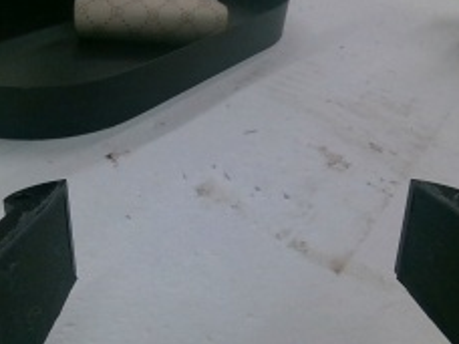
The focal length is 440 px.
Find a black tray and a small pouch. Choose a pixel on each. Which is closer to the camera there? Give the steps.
Black tray: at (83, 87), depth ≈ 21.6 cm
Small pouch: at (160, 11), depth ≈ 30.4 cm
Compare the depths: 21.6 < 30.4
Closer to the camera: black tray
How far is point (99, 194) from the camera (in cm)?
20.0
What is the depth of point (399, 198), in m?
0.217
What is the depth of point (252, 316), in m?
0.159
